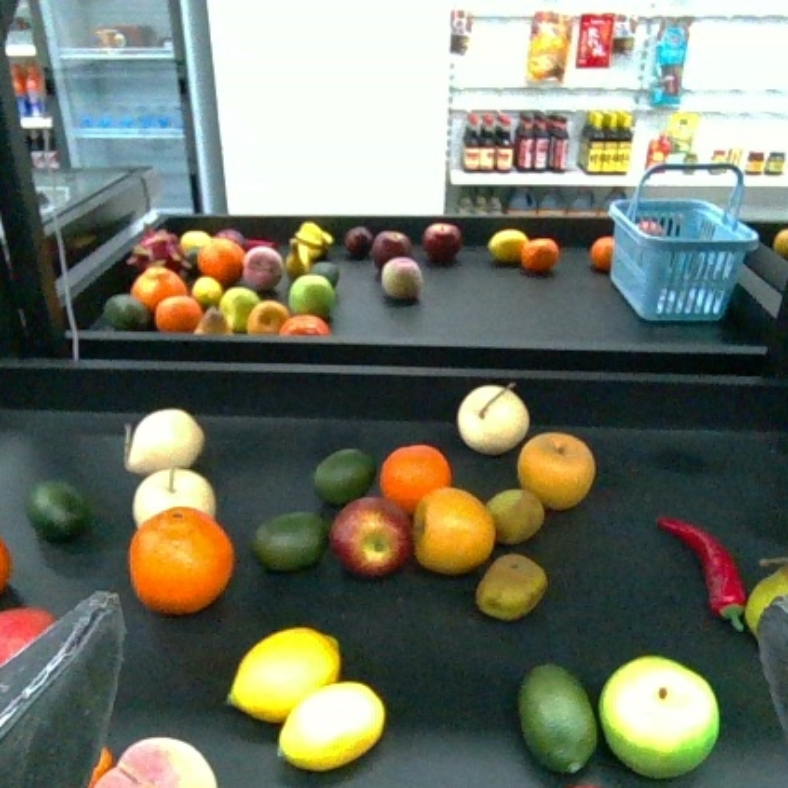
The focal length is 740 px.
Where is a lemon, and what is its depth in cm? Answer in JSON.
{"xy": [284, 671], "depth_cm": 59.1}
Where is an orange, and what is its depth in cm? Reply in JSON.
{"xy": [181, 557], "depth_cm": 66.2}
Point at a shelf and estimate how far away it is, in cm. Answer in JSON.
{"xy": [636, 494], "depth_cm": 87.2}
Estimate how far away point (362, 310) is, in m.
1.418
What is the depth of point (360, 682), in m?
0.632
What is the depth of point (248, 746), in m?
0.578
